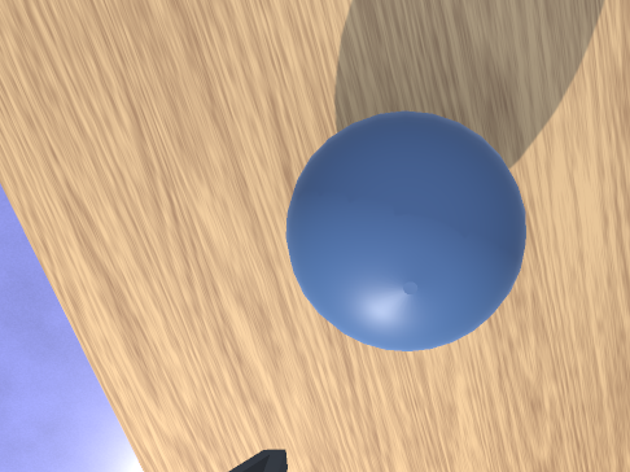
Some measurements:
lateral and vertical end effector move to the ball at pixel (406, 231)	left 1.1 cm, up 2.5 cm
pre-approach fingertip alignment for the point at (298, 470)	left 5.5 cm, down 11.5 cm
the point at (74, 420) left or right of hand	left
